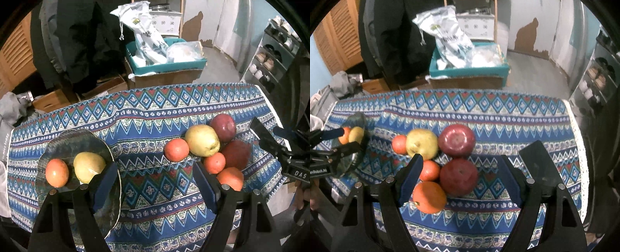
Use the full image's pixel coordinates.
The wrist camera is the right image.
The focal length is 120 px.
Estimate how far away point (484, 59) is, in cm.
47.2
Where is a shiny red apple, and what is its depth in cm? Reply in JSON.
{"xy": [457, 140], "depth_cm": 21.8}
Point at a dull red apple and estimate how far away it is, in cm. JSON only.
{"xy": [459, 177], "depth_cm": 18.1}
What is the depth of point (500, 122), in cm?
29.2
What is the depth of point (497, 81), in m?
0.508
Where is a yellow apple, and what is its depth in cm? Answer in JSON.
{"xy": [422, 146], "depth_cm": 20.3}
